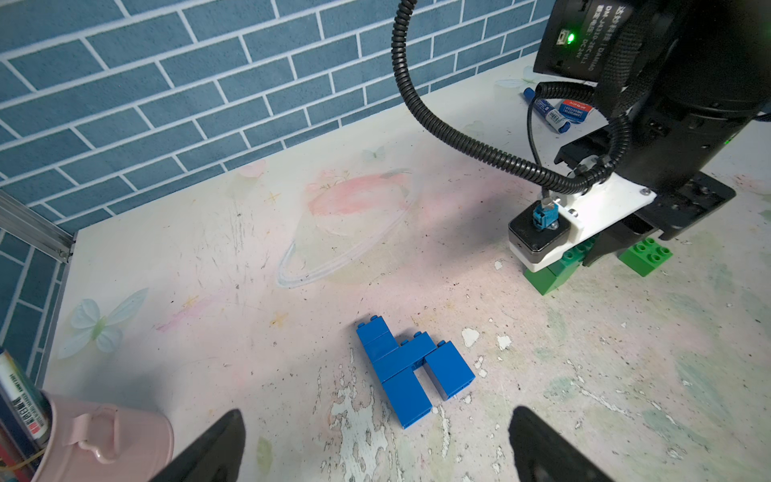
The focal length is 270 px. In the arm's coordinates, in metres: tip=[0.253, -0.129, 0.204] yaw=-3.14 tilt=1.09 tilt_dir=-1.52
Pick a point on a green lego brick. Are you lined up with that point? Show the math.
Green lego brick: at (646, 255)
Going straight down, the gripper lands at: (395, 444)
Offset right in the image ~ 0.293 m
Offset up in the image ~ 0.167 m
Image right, in the arm's axes = (cos(yaw), sin(yaw)) = (cos(-3.14), sin(-3.14)) = (-1.000, -0.002)
Image up, in the arm's axes = (-sin(yaw), cos(yaw)) = (0.002, -1.000)
Move = offset right * image right + offset up * image up = 0.293 * (-1.000, -0.002) + 0.167 * (0.002, -1.000) = (-0.293, -0.168) m
New position = tip + move = (0.253, -0.129) + (-0.293, -0.168) = (-0.040, -0.297) m
Length of the move = sqrt((-0.293)**2 + (-0.168)**2) = 0.338 m
Lined up (within 0.02 m)? 0.338 >= 0.02, so no
